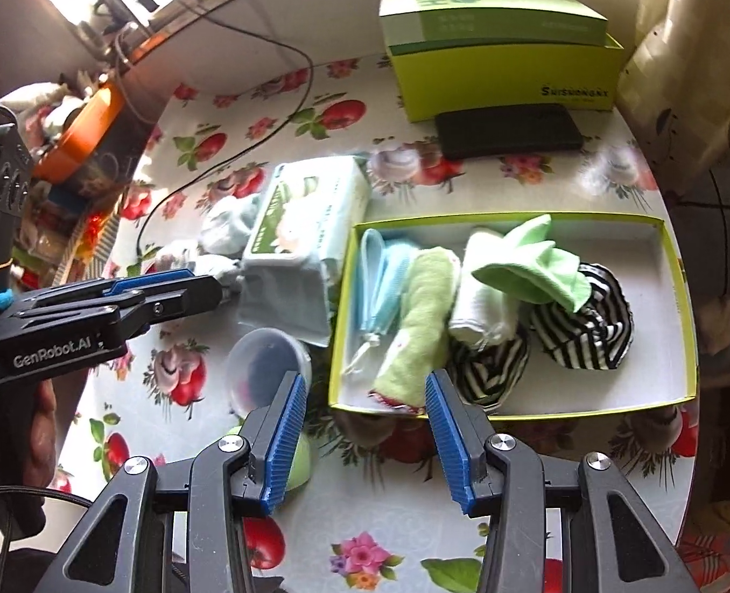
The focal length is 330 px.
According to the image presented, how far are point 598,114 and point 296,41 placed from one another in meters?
0.47

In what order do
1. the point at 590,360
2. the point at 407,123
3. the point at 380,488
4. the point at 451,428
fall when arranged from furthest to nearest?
the point at 407,123, the point at 380,488, the point at 590,360, the point at 451,428

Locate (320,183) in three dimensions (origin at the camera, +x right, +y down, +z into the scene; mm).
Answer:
(-39, -96, 271)

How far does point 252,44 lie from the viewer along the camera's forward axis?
1.376ft

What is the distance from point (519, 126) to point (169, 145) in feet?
1.86

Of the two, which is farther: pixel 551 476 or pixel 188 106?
pixel 188 106

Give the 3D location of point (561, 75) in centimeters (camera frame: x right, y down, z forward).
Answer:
(22.0, -24.5, 25.9)

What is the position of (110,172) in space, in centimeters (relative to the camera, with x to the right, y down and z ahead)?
(-55.6, -26.9, 52.7)

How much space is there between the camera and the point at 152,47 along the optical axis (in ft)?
1.29

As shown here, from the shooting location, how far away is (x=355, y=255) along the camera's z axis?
275 millimetres

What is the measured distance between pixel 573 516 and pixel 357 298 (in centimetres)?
21.7

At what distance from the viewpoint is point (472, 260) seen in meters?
0.23

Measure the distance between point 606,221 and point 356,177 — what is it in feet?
0.73

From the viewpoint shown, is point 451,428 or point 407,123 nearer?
point 451,428

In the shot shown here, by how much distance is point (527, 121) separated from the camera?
0.30m

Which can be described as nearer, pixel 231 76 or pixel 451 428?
pixel 451 428

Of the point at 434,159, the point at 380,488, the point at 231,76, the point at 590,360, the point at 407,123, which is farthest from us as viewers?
the point at 231,76

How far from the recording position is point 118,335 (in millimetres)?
97

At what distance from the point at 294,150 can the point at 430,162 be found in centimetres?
18.8

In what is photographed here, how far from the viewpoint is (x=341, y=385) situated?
24.1 cm

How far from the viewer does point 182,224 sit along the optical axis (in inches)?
16.65

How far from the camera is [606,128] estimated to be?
0.28m

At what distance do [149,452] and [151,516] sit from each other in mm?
355
